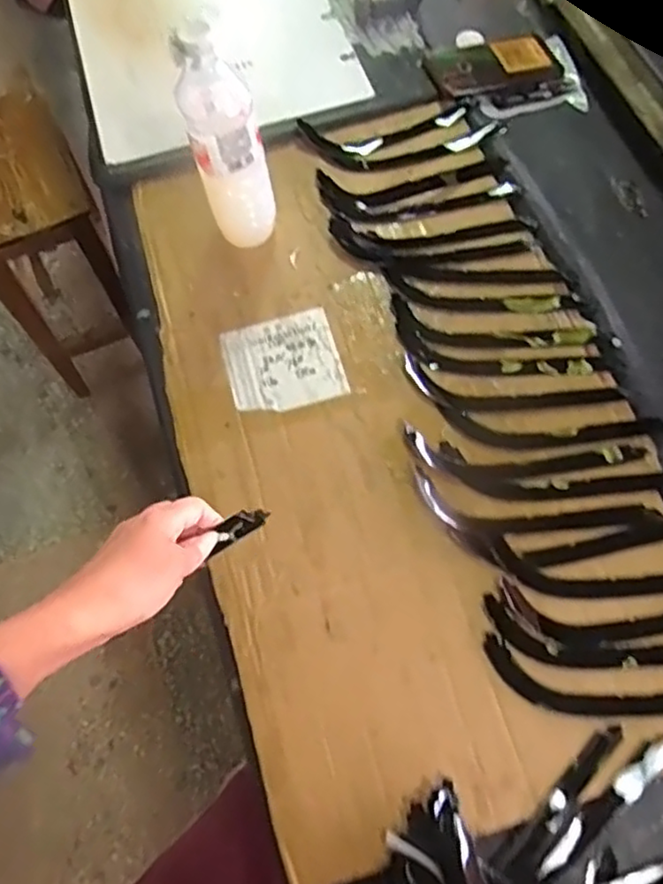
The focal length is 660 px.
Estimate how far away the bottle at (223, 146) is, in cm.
61.2
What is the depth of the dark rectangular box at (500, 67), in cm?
78.0
